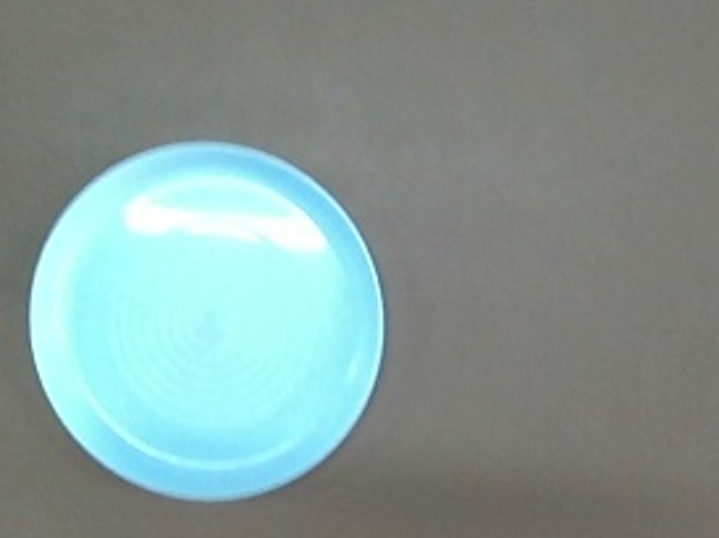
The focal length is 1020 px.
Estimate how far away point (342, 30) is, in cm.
53.4
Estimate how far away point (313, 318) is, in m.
0.544
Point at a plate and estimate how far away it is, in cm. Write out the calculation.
Location: (205, 305)
Endpoints: (205, 143), (205, 499)
Size in pixels = 499 − 143 = 356 px
Actual size ≈ 19.0 cm
Distance from the camera = focal length × actual size / size in pixels = 1020 × 19.0 / 356 = 54.4 cm
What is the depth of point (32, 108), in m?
0.538
